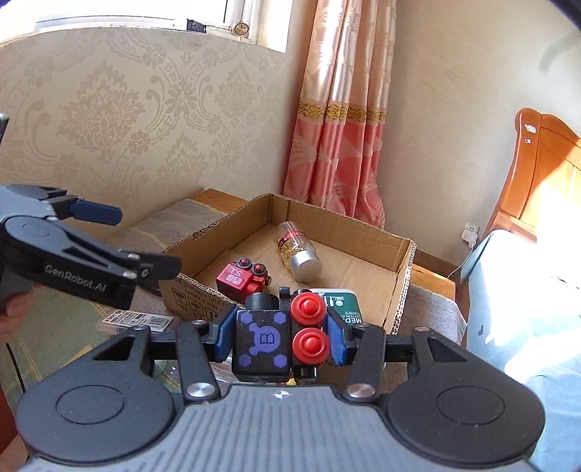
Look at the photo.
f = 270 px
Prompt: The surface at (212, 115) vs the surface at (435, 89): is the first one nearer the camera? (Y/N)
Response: Y

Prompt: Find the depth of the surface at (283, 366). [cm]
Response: Around 11.1 centimetres

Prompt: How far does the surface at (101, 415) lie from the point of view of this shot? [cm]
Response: Around 4.0 centimetres

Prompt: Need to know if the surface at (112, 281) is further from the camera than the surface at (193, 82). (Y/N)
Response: N

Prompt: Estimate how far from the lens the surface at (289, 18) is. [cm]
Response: Around 59.2 centimetres

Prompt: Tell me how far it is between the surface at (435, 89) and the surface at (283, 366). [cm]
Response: Around 142.9 centimetres

